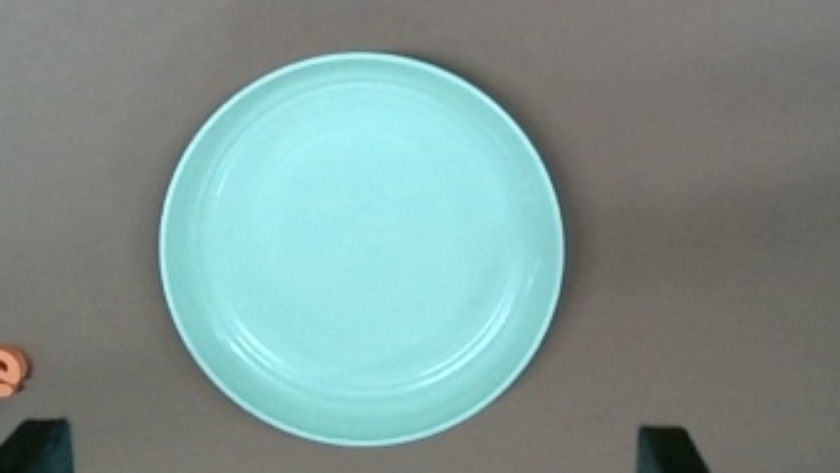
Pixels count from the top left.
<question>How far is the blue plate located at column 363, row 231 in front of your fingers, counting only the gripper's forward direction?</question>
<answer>Approx. 324 millimetres.</answer>
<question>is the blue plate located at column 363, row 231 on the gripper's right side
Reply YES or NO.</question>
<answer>NO.</answer>
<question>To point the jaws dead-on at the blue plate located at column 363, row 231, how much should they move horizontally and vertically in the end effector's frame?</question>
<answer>Left by 19 millimetres, down by 46 millimetres.</answer>
